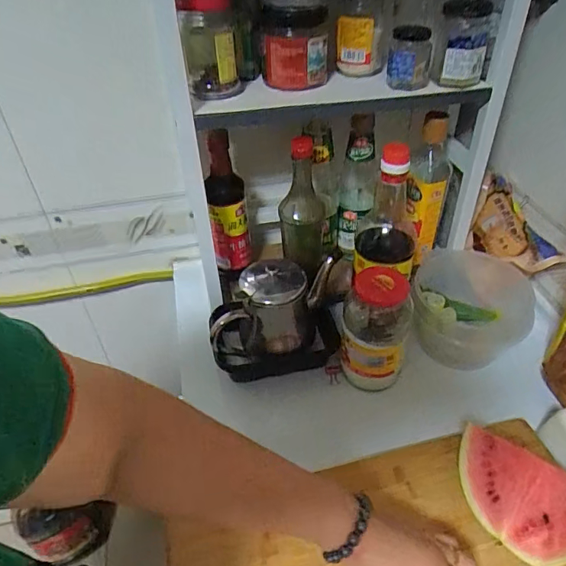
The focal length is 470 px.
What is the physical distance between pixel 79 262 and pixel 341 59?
0.529m

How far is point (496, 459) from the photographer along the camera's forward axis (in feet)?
1.565

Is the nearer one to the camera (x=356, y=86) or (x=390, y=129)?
(x=356, y=86)

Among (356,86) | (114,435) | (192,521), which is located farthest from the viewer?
(356,86)

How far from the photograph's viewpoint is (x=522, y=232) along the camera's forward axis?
0.647 m

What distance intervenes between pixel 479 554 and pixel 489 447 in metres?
0.105

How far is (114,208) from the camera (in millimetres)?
749

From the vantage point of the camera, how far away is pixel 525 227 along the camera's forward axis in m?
0.643

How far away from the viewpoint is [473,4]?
20.20 inches

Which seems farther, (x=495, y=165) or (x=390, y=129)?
(x=495, y=165)

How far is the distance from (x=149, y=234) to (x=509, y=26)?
1.915 feet

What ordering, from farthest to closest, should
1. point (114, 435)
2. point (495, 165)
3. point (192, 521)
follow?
point (495, 165), point (192, 521), point (114, 435)

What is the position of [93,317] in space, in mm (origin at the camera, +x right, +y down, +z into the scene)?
(-344, 62, 861)

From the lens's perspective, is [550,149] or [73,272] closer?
[550,149]

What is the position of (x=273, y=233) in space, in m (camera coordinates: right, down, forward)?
(-0.016, -0.086, 0.817)

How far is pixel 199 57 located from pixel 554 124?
0.506m

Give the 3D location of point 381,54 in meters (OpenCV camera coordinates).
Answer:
(0.125, -0.289, 0.597)

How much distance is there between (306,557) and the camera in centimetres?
47.5

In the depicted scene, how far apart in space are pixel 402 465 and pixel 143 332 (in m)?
0.549

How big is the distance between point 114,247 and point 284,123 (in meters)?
0.376

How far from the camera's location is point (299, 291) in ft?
1.951

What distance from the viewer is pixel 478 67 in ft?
1.781

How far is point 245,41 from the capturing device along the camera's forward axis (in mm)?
528
